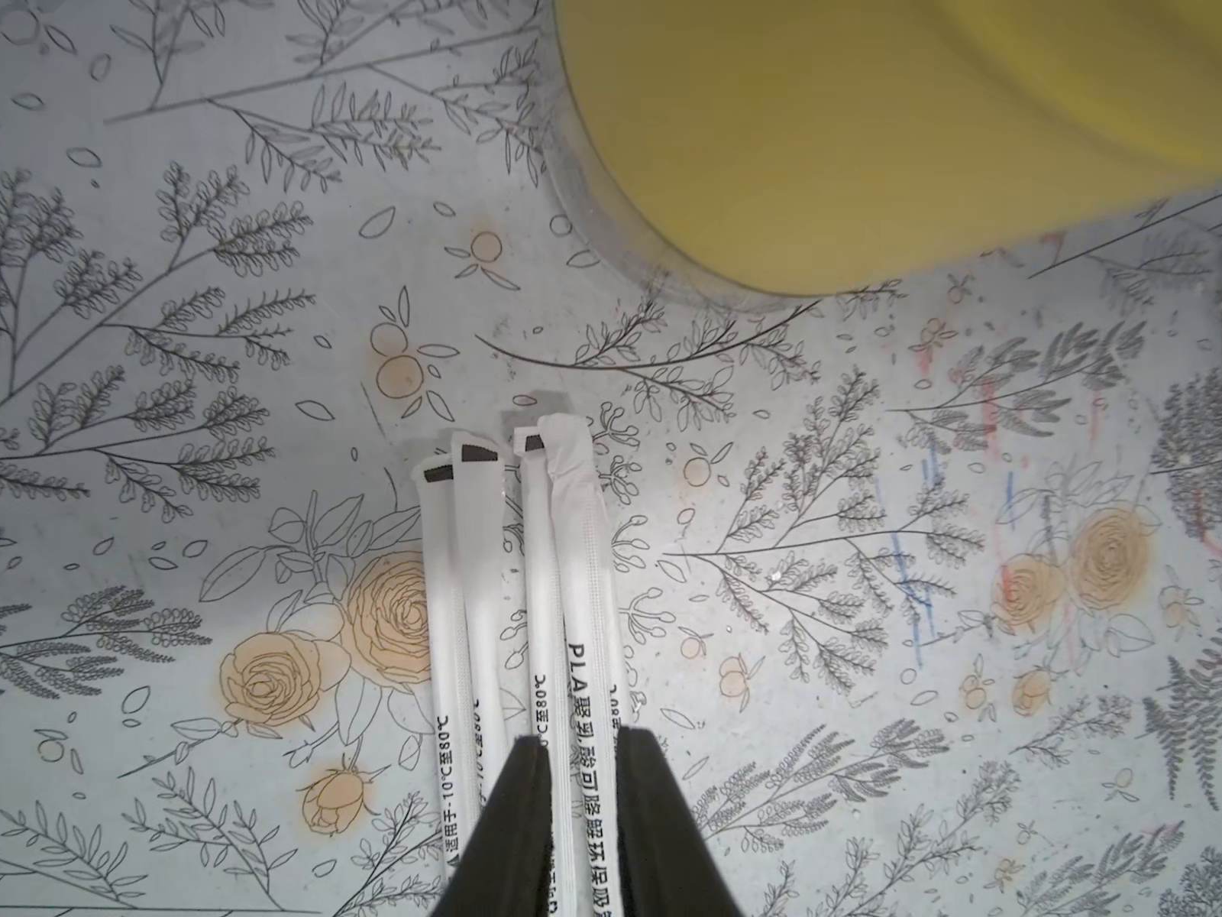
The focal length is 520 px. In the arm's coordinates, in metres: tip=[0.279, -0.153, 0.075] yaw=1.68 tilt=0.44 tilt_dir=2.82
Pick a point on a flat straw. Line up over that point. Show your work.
Flat straw: at (580, 620)
Going straight down, the gripper lands at: (537, 623)
Offset right in the picture ≈ 0.013 m
Offset up in the picture ≈ 0.001 m
Picture right, in the arm's axes = (cos(yaw), sin(yaw)) = (cos(1.68), sin(1.68)) = (-0.109, 0.994)
Picture up, in the arm's axes = (-sin(yaw), cos(yaw)) = (-0.994, -0.109)
Move = offset right × picture right + offset up × picture up = 0.013 × (-0.109, 0.994) + 0.001 × (-0.994, -0.109) = (-0.002, 0.013) m
New position = tip + move = (0.279, -0.153) + (-0.002, 0.013) = (0.277, -0.140) m
Length of the move = √((-0.002)² + 0.013²) = 0.013 m
Already lined up (within 0.02 m)? 0.013 < 0.02, so yes
